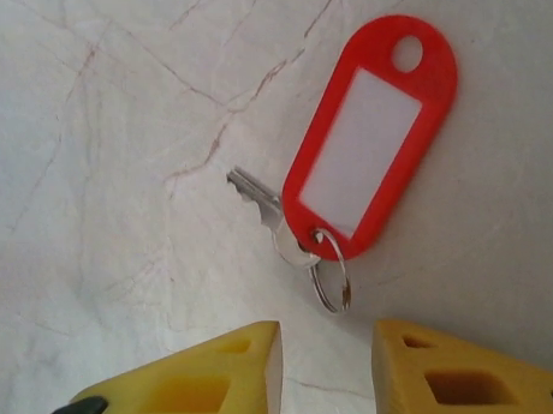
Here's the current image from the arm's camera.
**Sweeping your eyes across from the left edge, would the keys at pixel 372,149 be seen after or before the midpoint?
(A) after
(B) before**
A

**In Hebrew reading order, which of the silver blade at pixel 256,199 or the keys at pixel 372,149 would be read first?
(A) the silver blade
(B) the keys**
B

